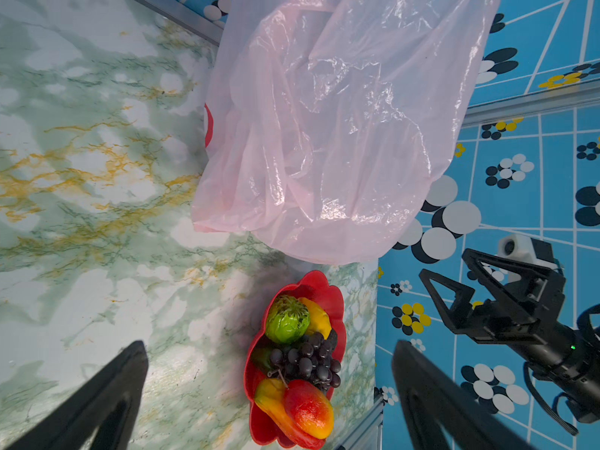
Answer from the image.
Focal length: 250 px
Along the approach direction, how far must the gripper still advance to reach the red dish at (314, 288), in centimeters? 29.2 cm.
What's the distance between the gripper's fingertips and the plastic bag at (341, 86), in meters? 0.186 m.
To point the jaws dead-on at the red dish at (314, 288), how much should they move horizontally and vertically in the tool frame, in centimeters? Right 8.9 cm / down 24.2 cm.
